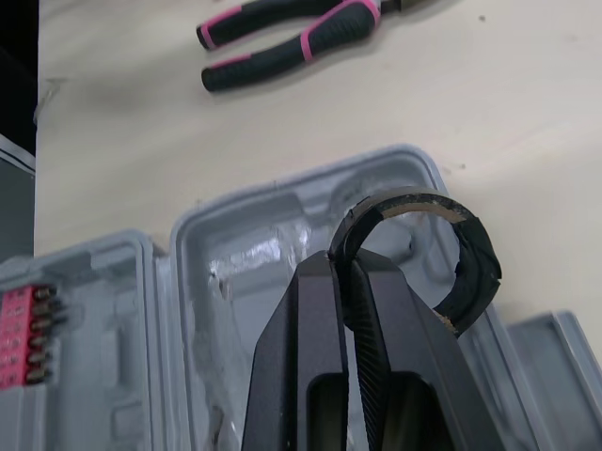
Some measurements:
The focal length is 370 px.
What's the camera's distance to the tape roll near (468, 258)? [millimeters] around 96 millimeters
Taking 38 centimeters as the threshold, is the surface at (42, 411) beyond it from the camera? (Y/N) N
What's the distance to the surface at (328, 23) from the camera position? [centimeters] around 20.2 centimeters
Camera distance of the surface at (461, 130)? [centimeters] around 18.3 centimeters
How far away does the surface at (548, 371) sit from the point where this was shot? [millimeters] around 117 millimeters
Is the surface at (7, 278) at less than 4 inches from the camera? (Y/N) N
